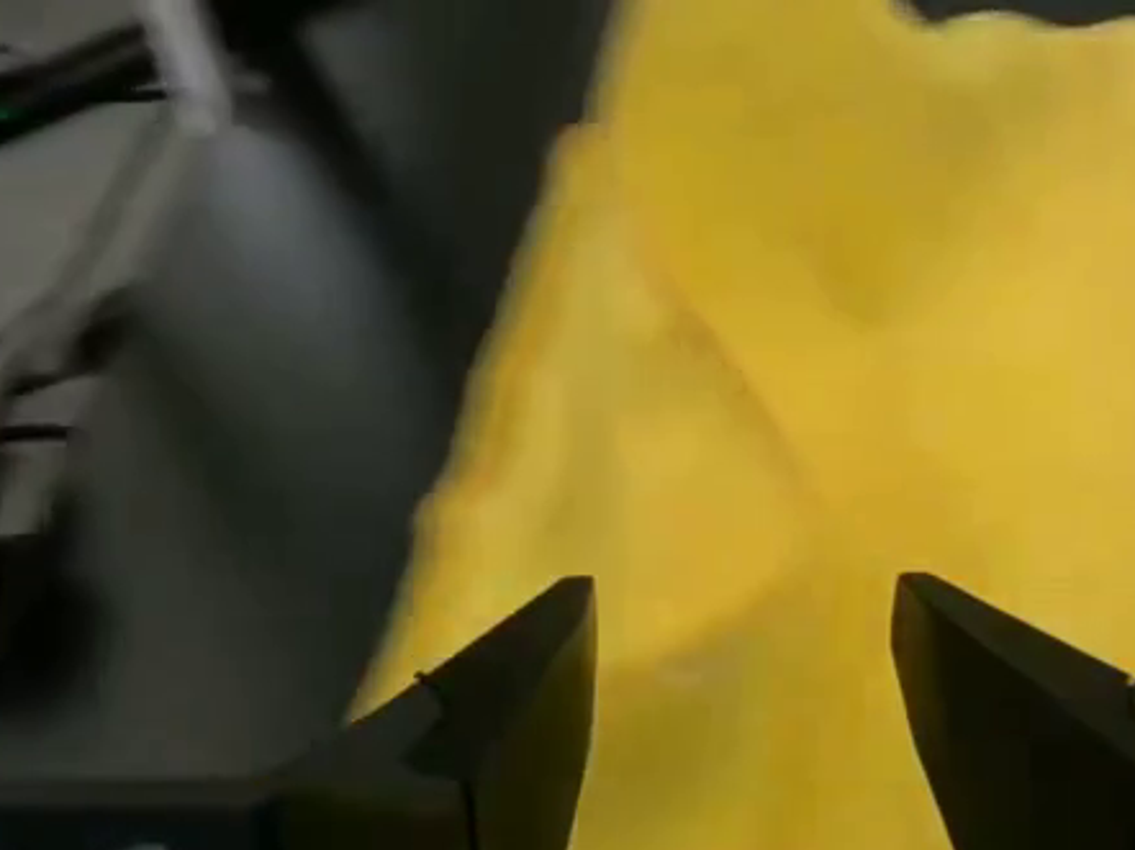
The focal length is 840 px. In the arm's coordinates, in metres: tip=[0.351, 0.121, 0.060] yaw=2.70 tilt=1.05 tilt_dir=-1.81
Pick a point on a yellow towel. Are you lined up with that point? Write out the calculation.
Yellow towel: at (897, 345)
Going straight down, the gripper lands at: (837, 768)
Offset right in the image: about 0.028 m
Offset up in the image: about 0.100 m
Image right, in the arm's axes = (cos(yaw), sin(yaw)) = (cos(2.70), sin(2.70)) = (-0.904, 0.427)
Image up, in the arm's axes = (-sin(yaw), cos(yaw)) = (-0.427, -0.904)
Move = offset right * image right + offset up * image up = 0.028 * (-0.904, 0.427) + 0.100 * (-0.427, -0.904) = (-0.068, -0.078) m
Goal = tip + move = (0.351, 0.121) + (-0.068, -0.078) = (0.283, 0.043) m
Length of the move = sqrt((-0.068)^2 + (-0.078)^2) = 0.103 m
Lined up (within 0.02 m)? 0.103 >= 0.02, so no
